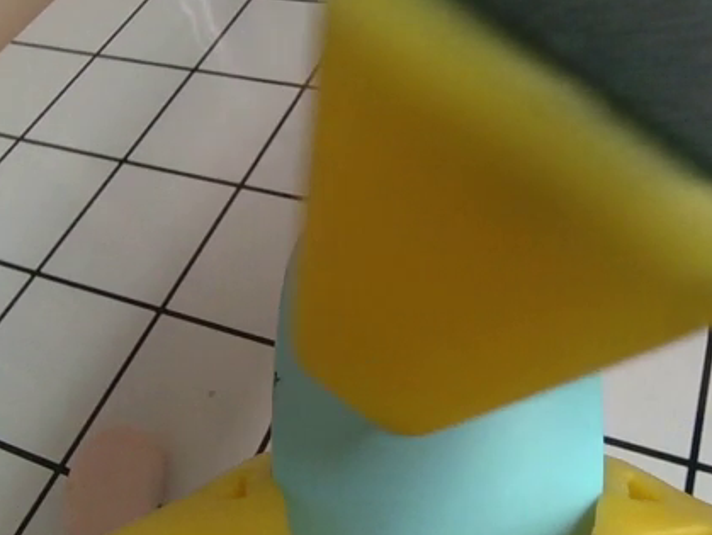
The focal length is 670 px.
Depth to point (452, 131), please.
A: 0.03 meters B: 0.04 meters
B: 0.04 meters
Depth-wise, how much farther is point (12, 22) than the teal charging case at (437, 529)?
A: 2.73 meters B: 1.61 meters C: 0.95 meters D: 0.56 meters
D: 0.56 meters
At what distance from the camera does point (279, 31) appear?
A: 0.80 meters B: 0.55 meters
B: 0.55 meters
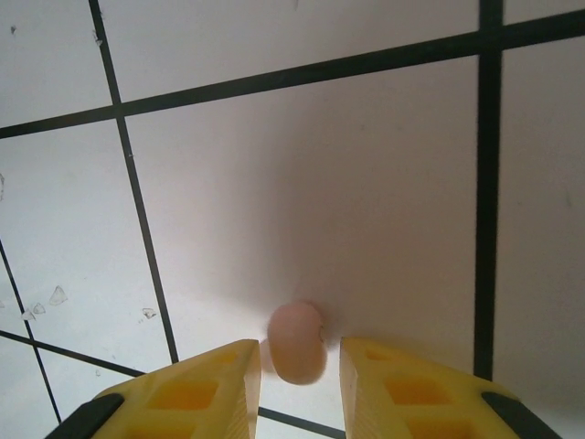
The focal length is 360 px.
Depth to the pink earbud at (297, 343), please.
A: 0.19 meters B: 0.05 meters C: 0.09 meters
C: 0.09 meters
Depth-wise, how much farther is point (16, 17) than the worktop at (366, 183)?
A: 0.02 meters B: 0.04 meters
B: 0.04 meters
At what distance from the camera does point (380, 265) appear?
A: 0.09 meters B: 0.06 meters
A: 0.09 meters
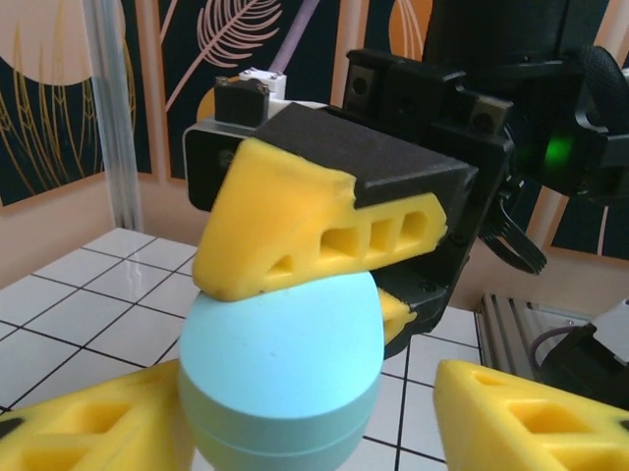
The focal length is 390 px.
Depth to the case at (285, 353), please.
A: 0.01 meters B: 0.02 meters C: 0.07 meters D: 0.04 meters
C: 0.07 meters
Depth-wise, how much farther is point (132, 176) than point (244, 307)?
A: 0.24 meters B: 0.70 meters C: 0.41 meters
B: 0.70 meters
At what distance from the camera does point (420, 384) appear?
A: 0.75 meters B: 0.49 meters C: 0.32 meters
B: 0.49 meters
